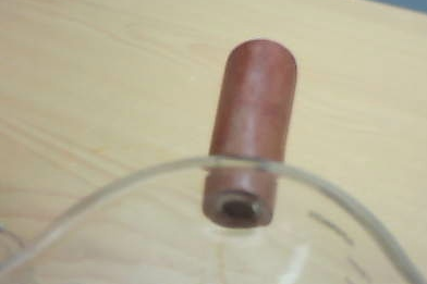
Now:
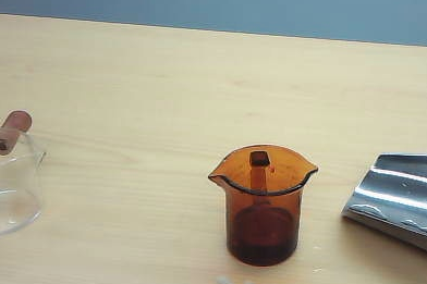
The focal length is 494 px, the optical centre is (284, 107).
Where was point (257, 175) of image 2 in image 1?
out of view
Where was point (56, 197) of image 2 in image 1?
out of view
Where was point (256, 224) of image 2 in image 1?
out of view
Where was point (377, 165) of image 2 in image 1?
out of view
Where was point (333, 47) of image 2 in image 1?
out of view
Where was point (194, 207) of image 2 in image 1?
out of view
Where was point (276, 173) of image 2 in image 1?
out of view
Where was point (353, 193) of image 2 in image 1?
out of view
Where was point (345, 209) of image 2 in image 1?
out of view
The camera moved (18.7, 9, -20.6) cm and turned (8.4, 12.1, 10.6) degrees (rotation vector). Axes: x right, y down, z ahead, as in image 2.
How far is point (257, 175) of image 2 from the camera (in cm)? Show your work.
Match in image 1: out of view, so can't triangulate
Depth by eye: about 34.1 cm
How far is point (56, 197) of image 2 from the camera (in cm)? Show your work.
Match in image 1: out of view, so can't triangulate
Depth by eye: about 38.2 cm
